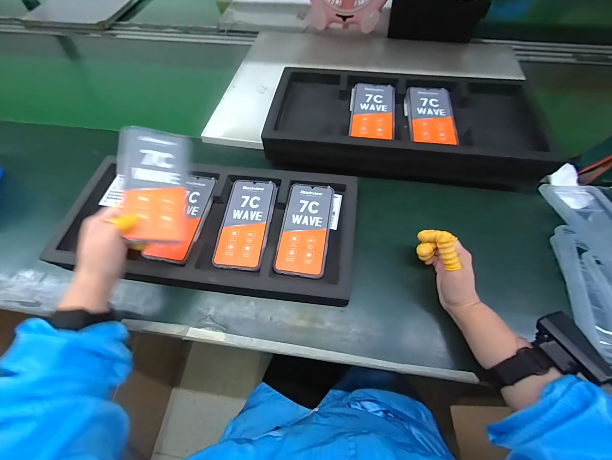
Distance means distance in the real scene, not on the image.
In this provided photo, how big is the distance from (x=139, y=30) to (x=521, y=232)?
1.18 meters

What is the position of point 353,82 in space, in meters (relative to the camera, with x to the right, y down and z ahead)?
(0.096, -0.296, 0.527)

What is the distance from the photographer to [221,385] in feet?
3.07

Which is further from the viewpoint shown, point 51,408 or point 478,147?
point 478,147

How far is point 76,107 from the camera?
1.21 metres

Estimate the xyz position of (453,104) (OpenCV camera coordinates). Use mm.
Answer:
(276, -235, 492)

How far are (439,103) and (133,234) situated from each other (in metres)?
0.55

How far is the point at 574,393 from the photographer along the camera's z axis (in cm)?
23.7

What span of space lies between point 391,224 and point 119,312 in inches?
18.12

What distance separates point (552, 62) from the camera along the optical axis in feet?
2.16

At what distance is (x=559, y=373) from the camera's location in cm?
26.2

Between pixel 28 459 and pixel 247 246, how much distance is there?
29.7 centimetres

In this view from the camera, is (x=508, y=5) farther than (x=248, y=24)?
Yes

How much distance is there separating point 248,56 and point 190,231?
1.729ft

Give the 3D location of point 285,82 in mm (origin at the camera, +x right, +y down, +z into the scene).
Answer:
(-42, -290, 516)

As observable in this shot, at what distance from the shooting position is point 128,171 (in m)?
0.35

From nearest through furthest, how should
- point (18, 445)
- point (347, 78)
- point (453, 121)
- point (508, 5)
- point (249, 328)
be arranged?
1. point (18, 445)
2. point (249, 328)
3. point (453, 121)
4. point (347, 78)
5. point (508, 5)

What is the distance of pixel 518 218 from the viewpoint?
1.512 feet

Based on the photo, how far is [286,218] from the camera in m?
0.44

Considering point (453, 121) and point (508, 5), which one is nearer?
point (453, 121)

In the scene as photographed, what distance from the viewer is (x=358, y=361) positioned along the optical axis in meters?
0.36

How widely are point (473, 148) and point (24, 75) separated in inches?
65.31

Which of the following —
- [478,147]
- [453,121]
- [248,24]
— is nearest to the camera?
[478,147]
